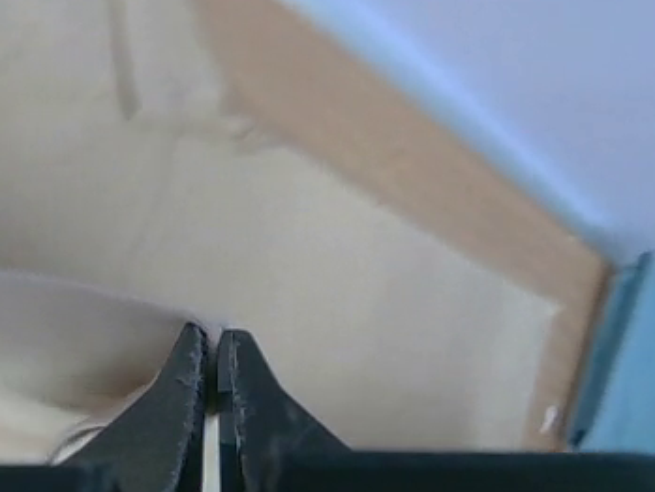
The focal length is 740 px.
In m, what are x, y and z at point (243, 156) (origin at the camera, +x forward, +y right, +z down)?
(0.562, -0.066, -0.068)

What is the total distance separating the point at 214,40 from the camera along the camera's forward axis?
55.2 cm

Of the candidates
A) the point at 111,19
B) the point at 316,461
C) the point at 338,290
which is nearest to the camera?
the point at 316,461

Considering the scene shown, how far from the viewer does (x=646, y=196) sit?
0.751 meters

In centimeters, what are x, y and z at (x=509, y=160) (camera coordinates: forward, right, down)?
(75.4, 17.7, -8.4)

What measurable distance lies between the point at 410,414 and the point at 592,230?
0.324 meters

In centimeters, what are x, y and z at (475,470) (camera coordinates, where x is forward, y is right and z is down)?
(3.5, 0.7, 1.0)

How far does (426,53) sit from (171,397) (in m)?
0.577

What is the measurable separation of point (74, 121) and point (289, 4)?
21.8 cm

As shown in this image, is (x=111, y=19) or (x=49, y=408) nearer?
(x=49, y=408)

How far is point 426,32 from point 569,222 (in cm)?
31.5

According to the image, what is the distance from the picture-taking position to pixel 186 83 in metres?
0.534

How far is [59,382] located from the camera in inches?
18.04

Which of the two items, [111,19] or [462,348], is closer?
[111,19]

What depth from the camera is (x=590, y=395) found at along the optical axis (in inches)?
31.02

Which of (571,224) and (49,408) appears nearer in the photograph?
(49,408)

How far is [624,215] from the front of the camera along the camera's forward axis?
2.622ft

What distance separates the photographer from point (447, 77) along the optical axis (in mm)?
661

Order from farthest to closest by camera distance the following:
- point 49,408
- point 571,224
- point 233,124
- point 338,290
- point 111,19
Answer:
point 571,224 > point 338,290 > point 233,124 > point 111,19 > point 49,408

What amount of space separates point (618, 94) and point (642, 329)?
1.058 ft

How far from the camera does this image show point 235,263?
55.2 cm

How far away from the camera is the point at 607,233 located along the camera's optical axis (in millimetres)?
849

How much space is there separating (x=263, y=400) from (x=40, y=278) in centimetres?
38.2
